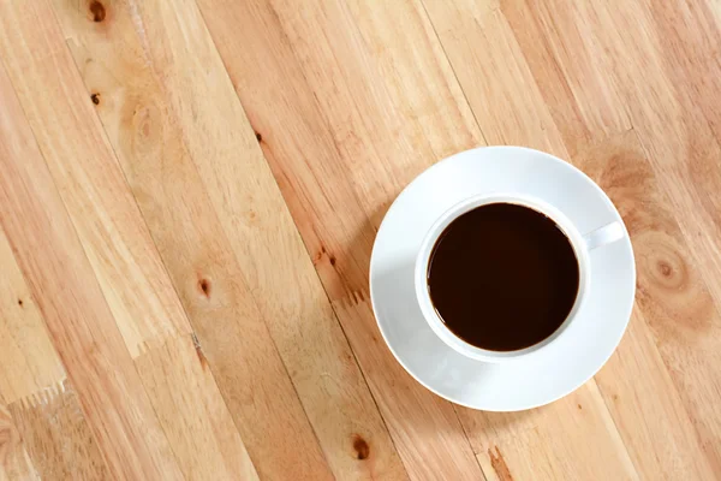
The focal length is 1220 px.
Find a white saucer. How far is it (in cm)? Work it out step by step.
Position in the image: (517, 373)
Edges: (442, 161), (555, 399)
Span in the image = sqrt((555 - 442)^2 + (399 - 161)^2) = 263 px
True span ≈ 15.3 cm
Distance from the camera = focal length * true span / span in the image = 1220 * 15.3 / 263 = 71.0 cm
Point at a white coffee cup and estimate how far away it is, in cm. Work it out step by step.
Position in the image: (530, 203)
Edges: (422, 307), (619, 223)
Span in the image = sqrt((619 - 422)^2 + (307 - 223)^2) = 214 px
True span ≈ 11.7 cm
Distance from the camera = focal length * true span / span in the image = 1220 * 11.7 / 214 = 66.7 cm
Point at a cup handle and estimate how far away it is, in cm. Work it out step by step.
Position in the image: (603, 236)
Edges: (584, 242), (624, 229)
Span in the image = sqrt((624 - 584)^2 + (242 - 229)^2) = 42 px
True span ≈ 2.2 cm
Distance from the camera = focal length * true span / span in the image = 1220 * 2.2 / 42 = 63.9 cm
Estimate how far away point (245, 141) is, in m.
0.761
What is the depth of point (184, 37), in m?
0.762
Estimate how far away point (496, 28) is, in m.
0.753
